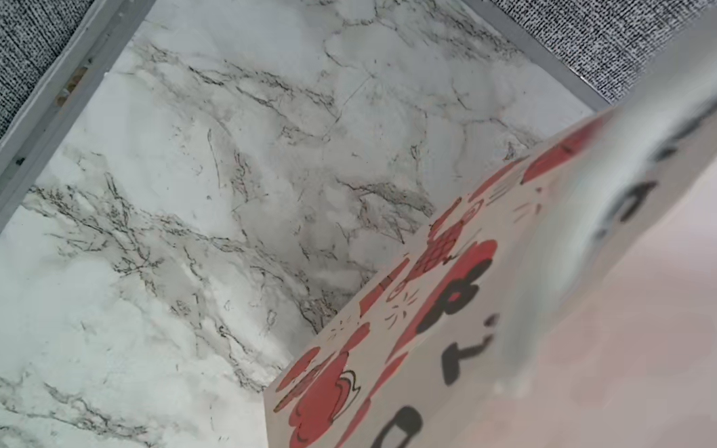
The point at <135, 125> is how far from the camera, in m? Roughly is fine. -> I'd estimate 0.36 meters.
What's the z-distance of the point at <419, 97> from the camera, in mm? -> 436 millimeters.
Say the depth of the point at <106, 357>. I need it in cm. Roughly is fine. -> 33 centimeters.
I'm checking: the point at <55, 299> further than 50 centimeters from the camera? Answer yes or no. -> No.
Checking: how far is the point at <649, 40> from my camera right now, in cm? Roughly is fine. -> It's 47 centimeters away.
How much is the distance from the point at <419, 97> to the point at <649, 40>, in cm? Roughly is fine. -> Looks like 22 centimeters.
